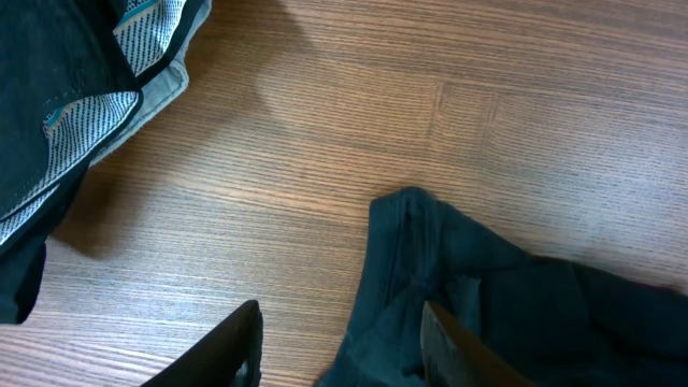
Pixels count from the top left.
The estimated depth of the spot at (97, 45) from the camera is 5 in.
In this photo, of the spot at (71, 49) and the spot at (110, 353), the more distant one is the spot at (110, 353).
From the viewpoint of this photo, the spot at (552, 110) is 9 in away.
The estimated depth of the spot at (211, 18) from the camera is 8 in.
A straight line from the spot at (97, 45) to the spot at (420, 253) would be 8 in long.
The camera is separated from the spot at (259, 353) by 4 in.
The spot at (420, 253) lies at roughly 9 in from the camera.
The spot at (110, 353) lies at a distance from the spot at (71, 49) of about 9 in.
